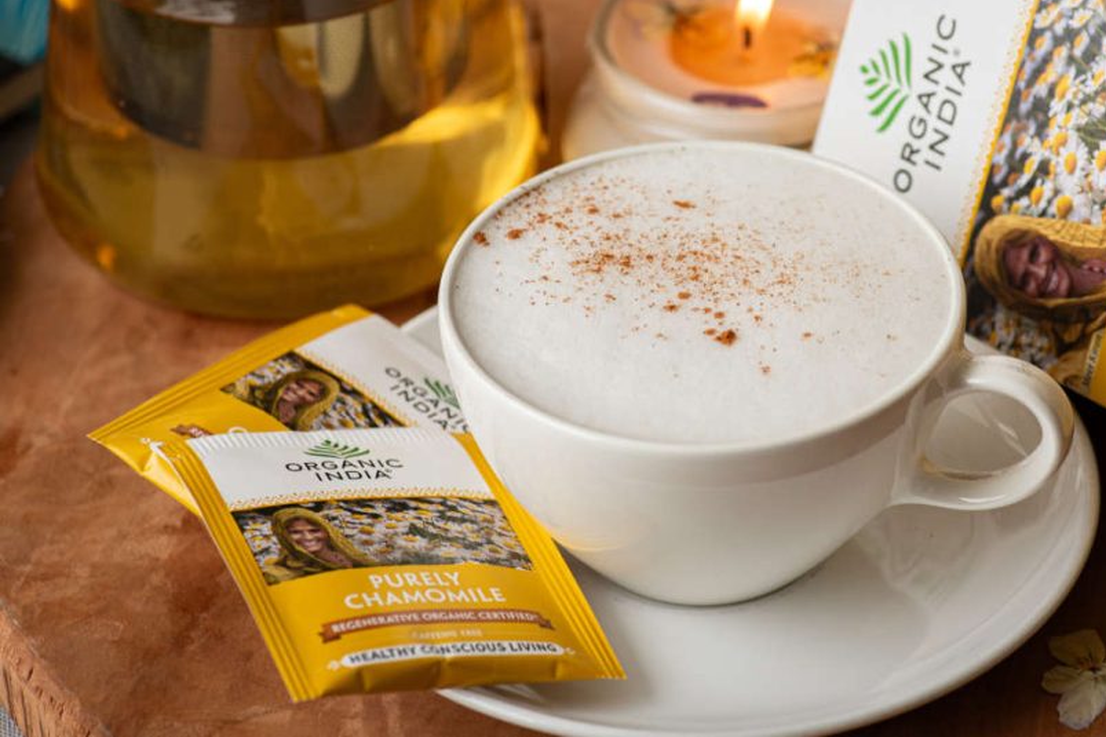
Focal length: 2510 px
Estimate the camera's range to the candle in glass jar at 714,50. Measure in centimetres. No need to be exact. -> roughly 60 cm
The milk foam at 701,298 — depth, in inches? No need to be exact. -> roughly 18 in
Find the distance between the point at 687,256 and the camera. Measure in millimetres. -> roughly 480 mm
